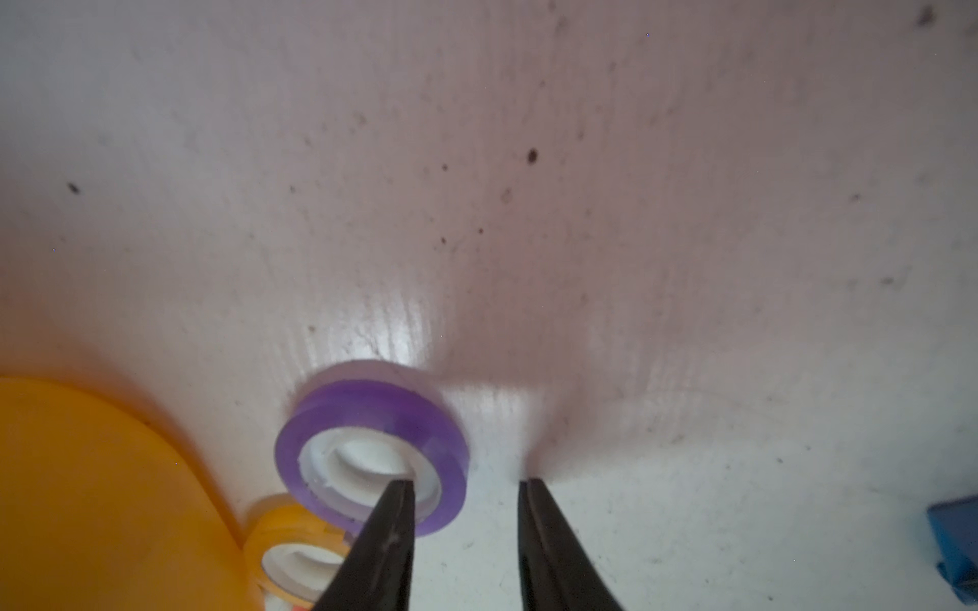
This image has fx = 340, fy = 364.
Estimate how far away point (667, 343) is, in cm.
7.6
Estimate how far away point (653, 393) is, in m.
0.08
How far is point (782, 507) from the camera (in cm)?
9.6
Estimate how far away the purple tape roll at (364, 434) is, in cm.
9.5
